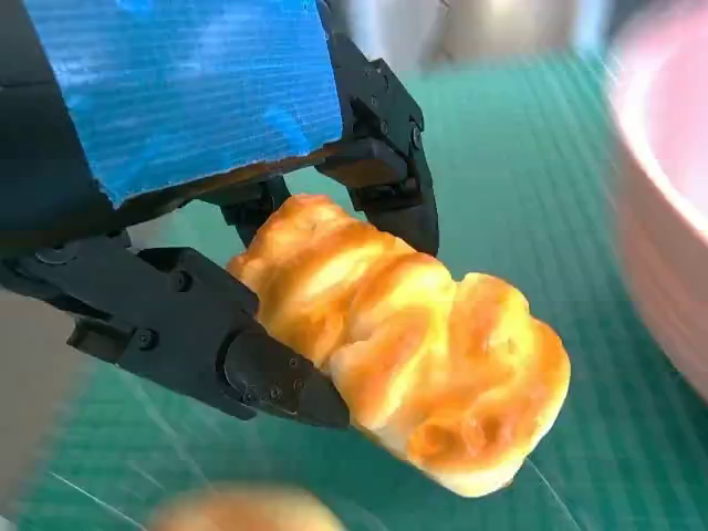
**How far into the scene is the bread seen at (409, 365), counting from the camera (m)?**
0.106 meters

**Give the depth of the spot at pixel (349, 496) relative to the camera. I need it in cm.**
15.9 centimeters

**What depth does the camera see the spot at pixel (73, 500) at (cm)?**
17.4 centimeters

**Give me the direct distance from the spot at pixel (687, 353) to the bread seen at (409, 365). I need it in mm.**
77 millimeters

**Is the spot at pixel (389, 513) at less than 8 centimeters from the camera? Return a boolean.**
false

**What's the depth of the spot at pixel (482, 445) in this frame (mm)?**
101 millimeters

